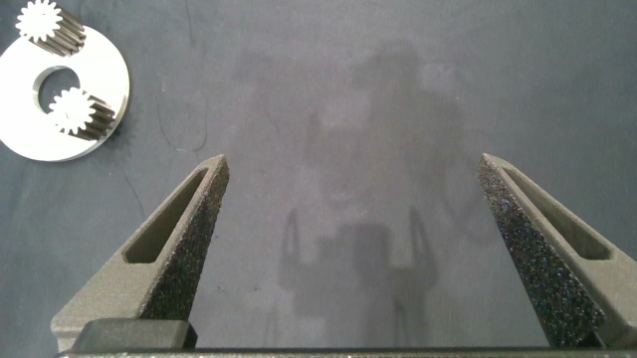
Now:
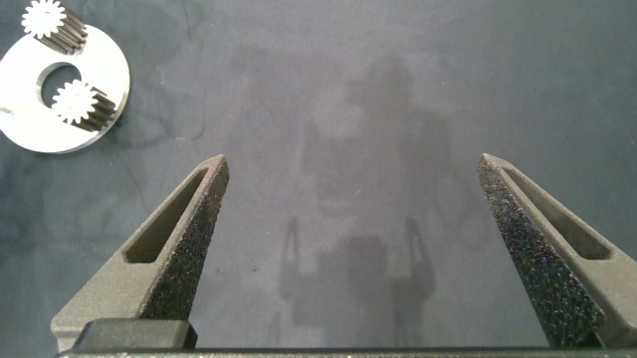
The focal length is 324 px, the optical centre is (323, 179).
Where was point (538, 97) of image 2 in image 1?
[559, 116]
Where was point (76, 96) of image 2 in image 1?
[73, 105]
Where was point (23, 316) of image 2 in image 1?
[21, 328]
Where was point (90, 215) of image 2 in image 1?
[88, 226]
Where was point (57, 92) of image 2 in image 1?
[53, 100]
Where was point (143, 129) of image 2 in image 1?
[143, 139]
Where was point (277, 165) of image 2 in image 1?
[281, 181]
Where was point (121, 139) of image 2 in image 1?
[121, 148]
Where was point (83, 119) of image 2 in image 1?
[80, 130]
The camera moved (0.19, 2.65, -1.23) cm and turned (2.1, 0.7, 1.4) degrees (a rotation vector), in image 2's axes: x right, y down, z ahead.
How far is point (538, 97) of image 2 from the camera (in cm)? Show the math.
Same point in image 1: (559, 116)
Lens distortion: small
Corrected for the turn = (559, 116) rotated by (-2.1, -0.7, -1.4) degrees = (550, 123)
Parallax in y = 123 - 97 = 26 px
Pixels from centre = 123 - 179 = -56 px
Depth = (focal length · move down - pixels from centre · move ahead) / parallax = (324 · 2.65 - (-56) · (-1.23)) / 26 = (858.6 - 68.88) / 26 = 789.72 / 26 = 30.4 cm
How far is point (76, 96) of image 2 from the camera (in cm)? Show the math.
Same point in image 1: (73, 105)
Lens distortion: small
Corrected for the turn = (73, 105) rotated by (-2.1, -0.7, -1.4) degrees = (67, 123)
Parallax in y = 123 - 96 = 27 px
Pixels from centre = 123 - 179 = -56 px
Depth = (focal length · move down - pixels from centre · move ahead) / parallax = (324 · 2.65 - (-56) · (-1.23)) / 27 = (858.6 - 68.88) / 27 = 789.72 / 27 = 29.2 cm
